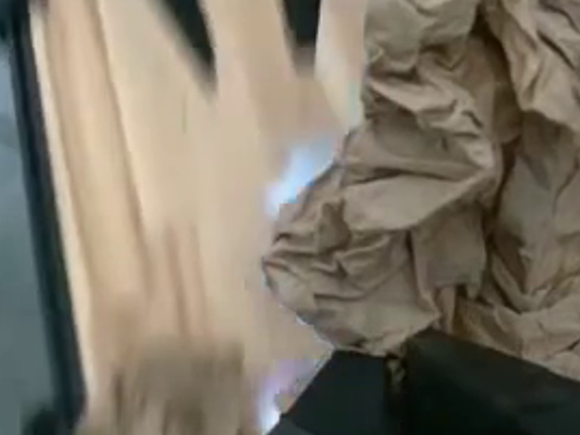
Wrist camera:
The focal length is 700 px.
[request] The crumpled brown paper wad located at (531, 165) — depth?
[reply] 0.106m.
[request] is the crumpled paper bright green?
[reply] no, it's brown
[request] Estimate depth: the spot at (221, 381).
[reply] 0.348m.
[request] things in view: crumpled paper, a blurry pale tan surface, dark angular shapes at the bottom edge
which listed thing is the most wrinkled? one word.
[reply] paper
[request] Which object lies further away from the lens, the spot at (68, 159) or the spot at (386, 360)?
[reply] The spot at (68, 159).
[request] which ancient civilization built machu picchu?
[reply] machu picchu was built by the inca in the 15th century.
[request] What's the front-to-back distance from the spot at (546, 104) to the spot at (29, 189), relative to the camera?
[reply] 0.363m.
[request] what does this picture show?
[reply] a close-up of crumpled brown paper beside a blurry, pale tan surface with bluish-white glints, with dark angular shapes along the bottom.
